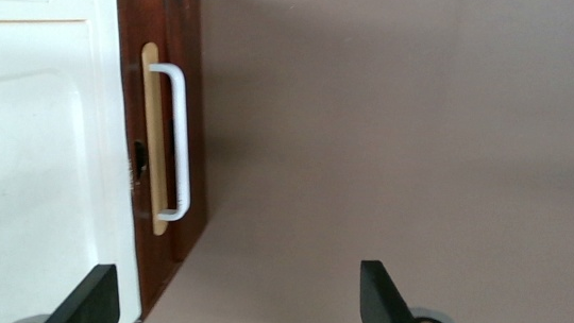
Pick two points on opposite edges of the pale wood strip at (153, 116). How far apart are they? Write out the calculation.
Physical span ≈ 21.1 cm
Edges: (149, 42), (161, 234)
Apparent span = √((161 − 149)² + (234 − 42)²) = 192 px
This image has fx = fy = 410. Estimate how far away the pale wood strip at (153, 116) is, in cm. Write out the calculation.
Depth = focal length × physical span / apparent span = 410 × 21.1 / 192 = 45.1 cm
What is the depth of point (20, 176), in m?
0.26
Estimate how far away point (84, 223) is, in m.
0.32
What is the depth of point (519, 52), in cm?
49.1
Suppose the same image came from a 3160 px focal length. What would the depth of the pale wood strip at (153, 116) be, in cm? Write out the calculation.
Depth = focal length × physical span / apparent span = 3160 × 21.1 / 192 = 347.3 cm
